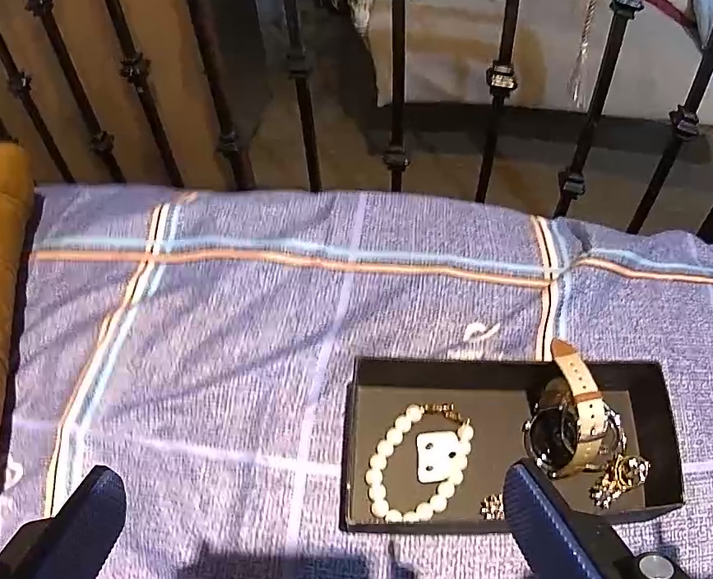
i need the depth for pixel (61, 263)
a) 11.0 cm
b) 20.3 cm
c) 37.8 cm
c
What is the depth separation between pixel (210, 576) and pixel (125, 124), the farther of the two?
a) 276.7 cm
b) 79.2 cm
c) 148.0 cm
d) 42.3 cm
d
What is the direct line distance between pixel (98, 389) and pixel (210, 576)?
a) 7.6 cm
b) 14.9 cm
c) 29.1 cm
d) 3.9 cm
b
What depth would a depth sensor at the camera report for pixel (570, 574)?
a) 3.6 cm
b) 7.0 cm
b
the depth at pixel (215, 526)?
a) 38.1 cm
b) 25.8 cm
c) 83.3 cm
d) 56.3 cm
b
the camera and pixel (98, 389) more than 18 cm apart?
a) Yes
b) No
a
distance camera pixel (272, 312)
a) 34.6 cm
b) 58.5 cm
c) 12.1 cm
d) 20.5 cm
a
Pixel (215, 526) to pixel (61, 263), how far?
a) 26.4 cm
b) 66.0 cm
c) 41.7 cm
a
